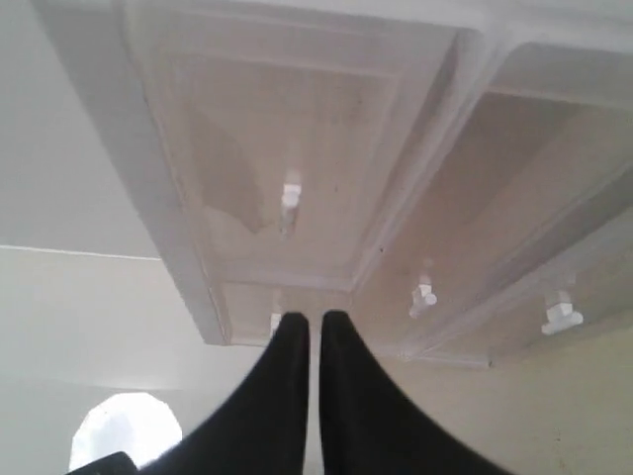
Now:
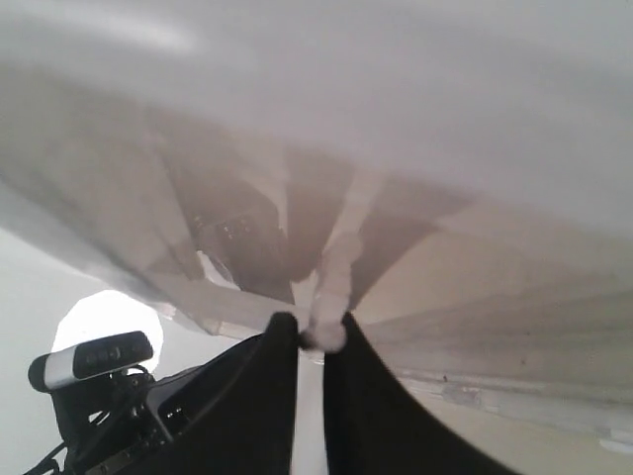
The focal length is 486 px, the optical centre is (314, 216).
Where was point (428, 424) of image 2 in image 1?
on the gripper
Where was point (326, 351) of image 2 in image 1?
on the gripper
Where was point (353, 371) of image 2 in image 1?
on the gripper
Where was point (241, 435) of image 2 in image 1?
on the gripper
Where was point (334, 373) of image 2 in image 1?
on the gripper
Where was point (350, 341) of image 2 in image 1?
on the gripper
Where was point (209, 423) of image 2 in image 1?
on the gripper
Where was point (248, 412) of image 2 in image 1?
on the gripper
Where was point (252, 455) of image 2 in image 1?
on the gripper
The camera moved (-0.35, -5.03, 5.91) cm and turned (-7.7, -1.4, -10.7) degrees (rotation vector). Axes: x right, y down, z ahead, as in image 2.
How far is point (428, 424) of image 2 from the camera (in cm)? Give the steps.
Same point in image 1: it moves with the camera, so can't triangulate
Depth ≈ 7.2 cm
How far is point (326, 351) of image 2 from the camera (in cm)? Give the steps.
Same point in image 1: it moves with the camera, so can't triangulate
Depth ≈ 9.7 cm
